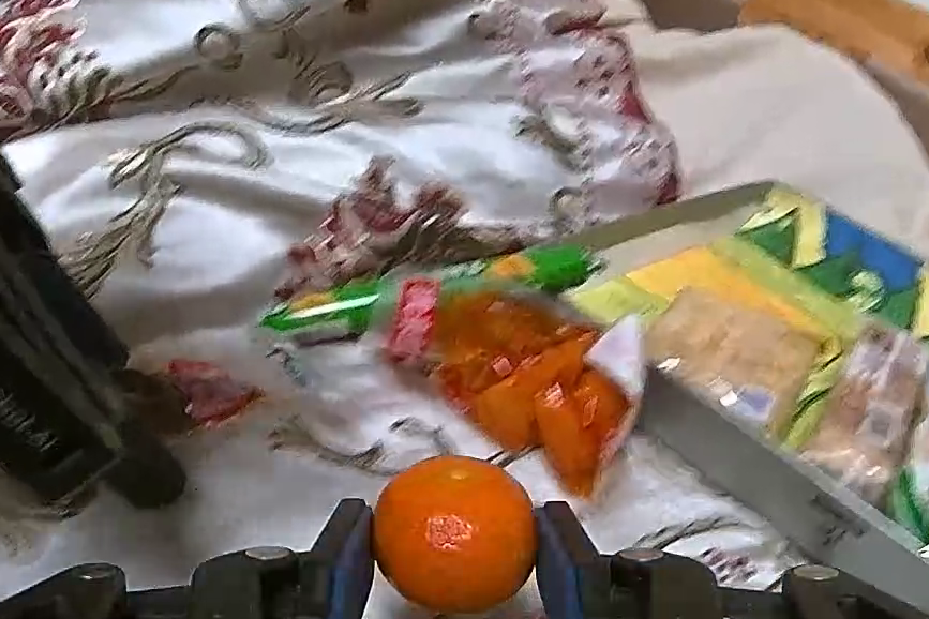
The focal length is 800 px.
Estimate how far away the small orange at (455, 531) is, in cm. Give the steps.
True size ≈ 2.9 cm
Opposite edges: (455, 455), (455, 614)
Size in the image = 614 - 455 = 159 px
Distance from the camera = focal length × true size / size in the image = 800 × 2.9 / 159 = 14.6 cm
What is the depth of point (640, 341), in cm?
29.0
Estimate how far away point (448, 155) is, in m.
0.420
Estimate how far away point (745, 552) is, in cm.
27.5
